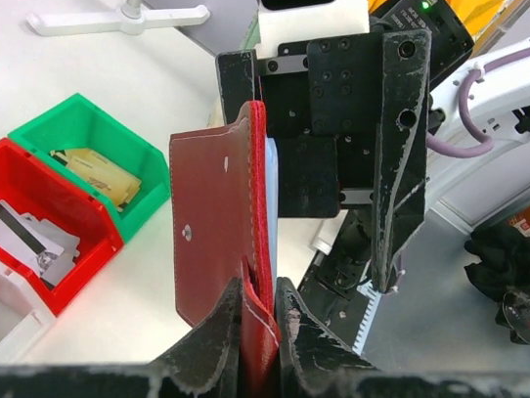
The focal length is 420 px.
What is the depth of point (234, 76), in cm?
22.0
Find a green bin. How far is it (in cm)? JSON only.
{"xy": [74, 125], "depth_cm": 57.5}
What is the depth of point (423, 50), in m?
0.194
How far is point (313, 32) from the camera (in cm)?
22.5
